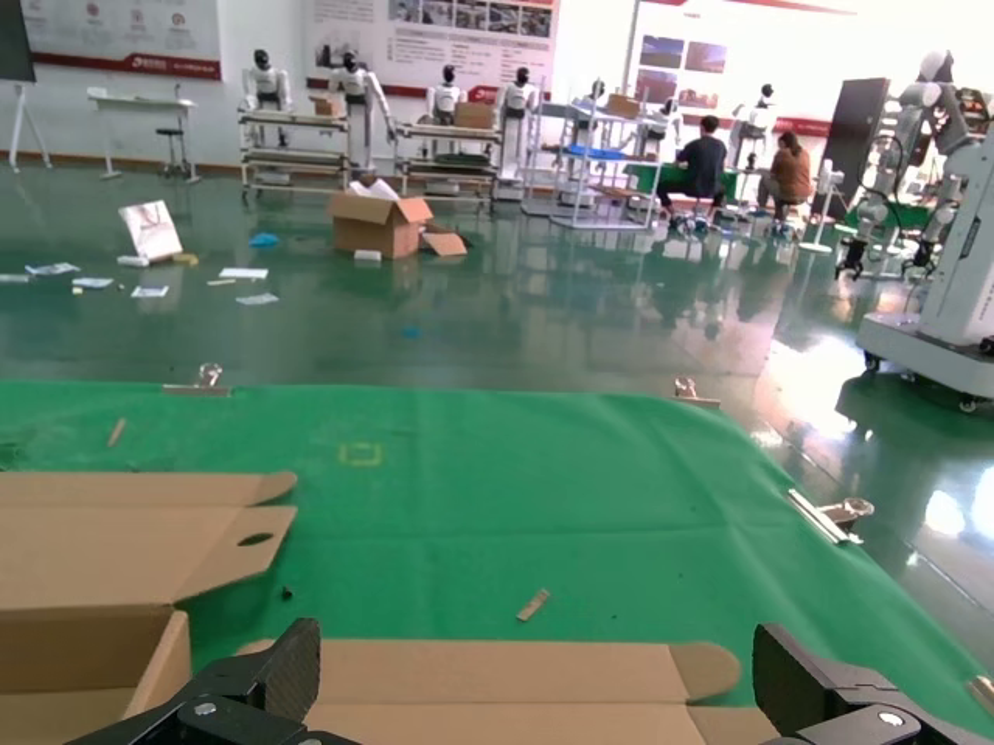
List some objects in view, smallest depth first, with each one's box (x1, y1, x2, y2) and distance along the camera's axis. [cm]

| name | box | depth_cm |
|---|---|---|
| open cardboard box | [306, 641, 778, 745] | 35.3 |
| open cardboard box | [0, 472, 297, 745] | 37.8 |
| metal binder clip | [163, 363, 231, 397] | 72.4 |
| open cardboard box | [329, 192, 432, 259] | 410.9 |
| brown cardboard scrap | [422, 233, 467, 256] | 452.5 |
| wall poster | [20, 0, 222, 81] | 550.1 |
| white desk | [87, 88, 200, 183] | 563.3 |
| humanoid robot | [242, 50, 294, 147] | 573.2 |
| wall poster | [304, 0, 559, 101] | 577.8 |
| humanoid robot | [329, 51, 396, 171] | 582.9 |
| black stool | [155, 127, 191, 178] | 589.8 |
| humanoid robot | [426, 65, 467, 126] | 599.0 |
| humanoid robot | [621, 98, 682, 160] | 601.6 |
| humanoid robot | [495, 67, 537, 200] | 604.3 |
| humanoid robot | [730, 84, 777, 169] | 614.1 |
| humanoid robot | [558, 79, 606, 206] | 633.5 |

